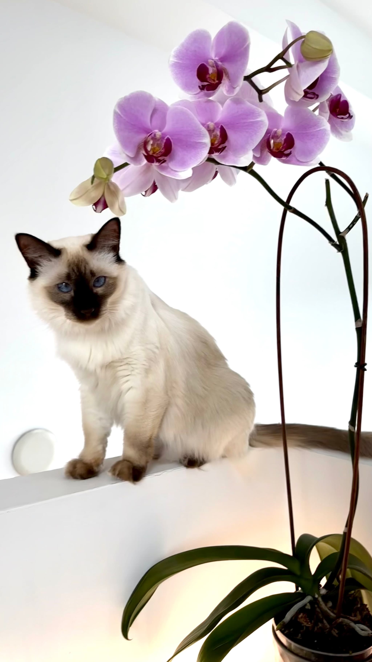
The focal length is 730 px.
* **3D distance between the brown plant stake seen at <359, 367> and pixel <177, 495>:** 31.2 cm
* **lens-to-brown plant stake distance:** 67.3 cm
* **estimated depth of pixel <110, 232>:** 88.3 cm
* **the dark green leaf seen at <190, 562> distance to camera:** 81.7 cm
